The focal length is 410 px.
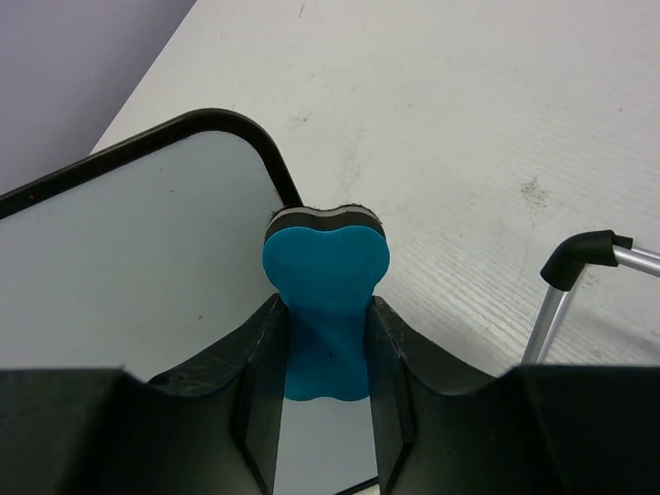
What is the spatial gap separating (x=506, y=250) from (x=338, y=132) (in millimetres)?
159

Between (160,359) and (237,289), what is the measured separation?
46 millimetres

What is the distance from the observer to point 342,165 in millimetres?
309

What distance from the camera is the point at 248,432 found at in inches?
2.90

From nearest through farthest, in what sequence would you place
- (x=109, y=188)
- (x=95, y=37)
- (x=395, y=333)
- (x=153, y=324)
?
(x=395, y=333) < (x=109, y=188) < (x=153, y=324) < (x=95, y=37)

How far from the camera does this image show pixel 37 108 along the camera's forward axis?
0.51m

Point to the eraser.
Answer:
(326, 279)

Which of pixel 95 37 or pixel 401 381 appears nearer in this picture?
pixel 401 381

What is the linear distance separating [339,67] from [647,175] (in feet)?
0.78

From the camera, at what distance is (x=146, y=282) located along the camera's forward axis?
14.4 centimetres

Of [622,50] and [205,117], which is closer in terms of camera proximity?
[205,117]

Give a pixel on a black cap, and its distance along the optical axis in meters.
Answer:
(573,255), 0.128 meters

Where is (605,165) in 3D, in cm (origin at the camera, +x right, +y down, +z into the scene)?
(15.3, -4.4, 22.0)

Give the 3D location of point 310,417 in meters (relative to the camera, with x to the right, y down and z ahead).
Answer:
(-0.008, 0.082, 0.194)

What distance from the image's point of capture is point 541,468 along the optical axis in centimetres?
3.0

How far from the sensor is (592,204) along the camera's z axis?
217mm

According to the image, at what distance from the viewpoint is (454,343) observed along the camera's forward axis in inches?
8.99

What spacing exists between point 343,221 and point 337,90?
0.25m

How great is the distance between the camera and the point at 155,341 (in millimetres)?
157
